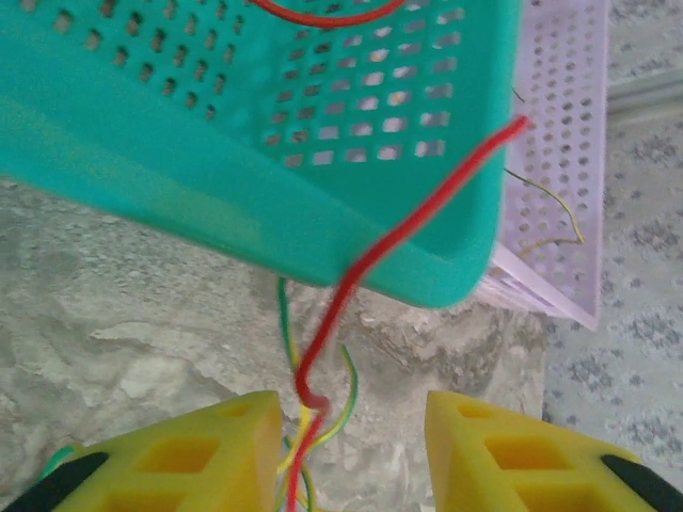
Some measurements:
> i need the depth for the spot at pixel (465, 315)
~33.5 cm
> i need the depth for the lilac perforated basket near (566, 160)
~36.9 cm
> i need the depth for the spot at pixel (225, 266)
~17.6 cm
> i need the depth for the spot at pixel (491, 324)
~37.0 cm
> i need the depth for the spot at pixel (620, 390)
~48.8 cm
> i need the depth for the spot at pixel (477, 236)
~11.5 cm
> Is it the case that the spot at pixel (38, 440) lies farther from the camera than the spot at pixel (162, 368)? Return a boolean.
false
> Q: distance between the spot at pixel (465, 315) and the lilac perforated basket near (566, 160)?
~16.9 cm
